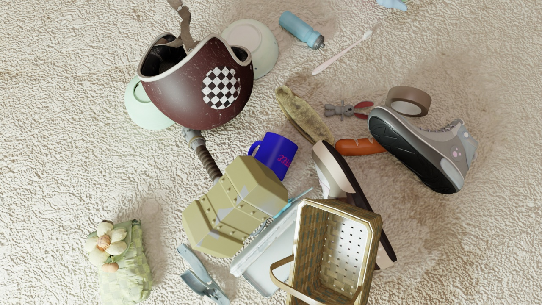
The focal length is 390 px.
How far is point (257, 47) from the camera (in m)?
0.901
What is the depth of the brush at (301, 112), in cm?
90.0
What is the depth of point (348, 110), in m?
0.888
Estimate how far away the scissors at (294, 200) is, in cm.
82.3
